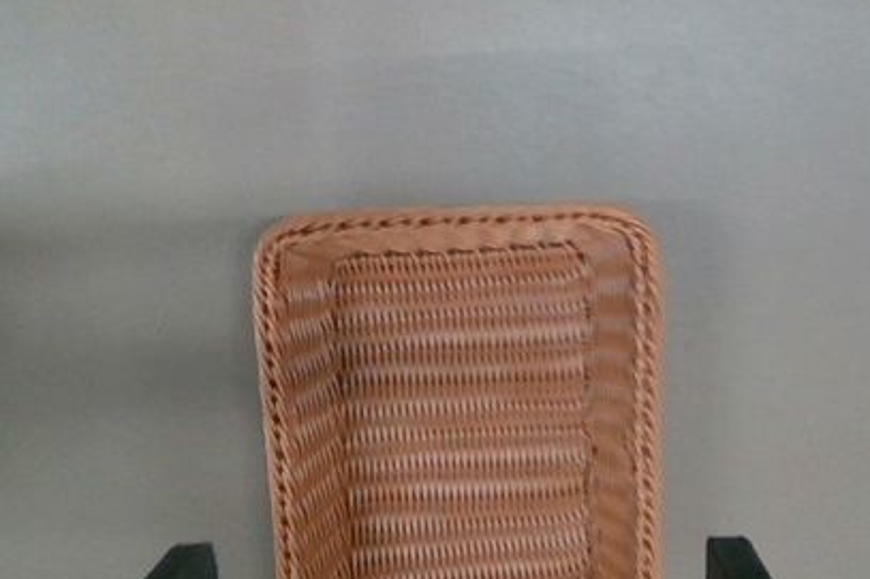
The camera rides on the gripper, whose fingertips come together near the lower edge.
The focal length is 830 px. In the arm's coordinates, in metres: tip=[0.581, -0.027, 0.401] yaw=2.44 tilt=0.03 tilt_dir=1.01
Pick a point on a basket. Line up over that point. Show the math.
Basket: pixel (462, 357)
Where the gripper would land: (493, 257)
Offset right in the image ≈ -0.022 m
Offset up in the image ≈ -0.070 m
Image right, in the arm's axes = (cos(yaw), sin(yaw)) = (cos(2.44), sin(2.44)) = (-0.764, 0.645)
Image up, in the arm's axes = (-sin(yaw), cos(yaw)) = (-0.645, -0.764)
Move = offset right × image right + offset up × image up = -0.022 × (-0.764, 0.645) + (-0.070) × (-0.645, -0.764) = (0.062, 0.039) m
Goal = tip + move = (0.581, -0.027) + (0.062, 0.039) = (0.643, 0.012) m
Length of the move = √(0.062² + 0.039²) = 0.073 m
Lined up already (within 0.02 m)? 0.073 ≥ 0.02, so no
